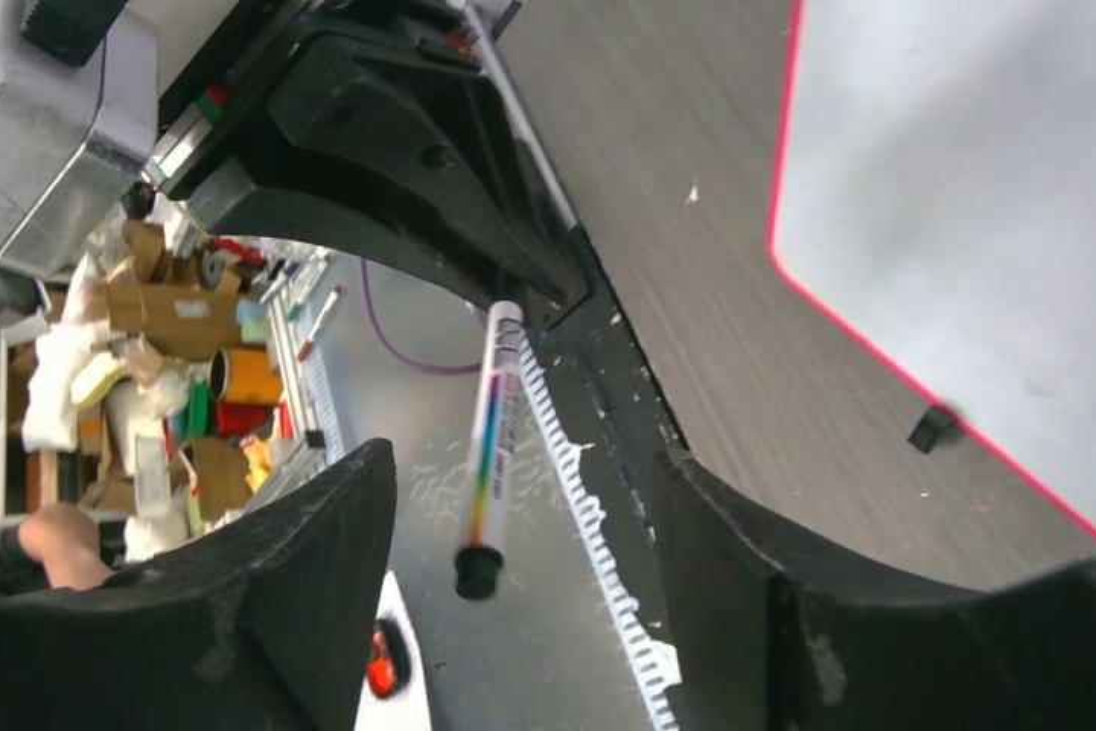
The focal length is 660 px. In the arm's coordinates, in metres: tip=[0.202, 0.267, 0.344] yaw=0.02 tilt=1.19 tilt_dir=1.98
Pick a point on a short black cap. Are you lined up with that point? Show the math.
Short black cap: at (478, 562)
Going straight down, the gripper lands at: (922, 466)
Gap right in the image: about 0.002 m
Gap up in the image: about -0.023 m
Image right, in the arm's axes = (cos(yaw), sin(yaw)) = (cos(0.02), sin(0.02)) = (1.000, 0.020)
Image up, in the arm's axes = (-sin(yaw), cos(yaw)) = (-0.020, 1.000)
Move = gap right * image right + gap up * image up = 0.002 * (1.000, 0.020) + (-0.023) * (-0.020, 1.000) = (0.002, -0.023) m
Target = tip + move = (0.202, 0.267) + (0.002, -0.023) = (0.204, 0.244) m
Distance to move = sqrt(0.002^2 + (-0.023)^2) = 0.023 m
Lined up (within 0.02 m)? 0.023 >= 0.02, so no
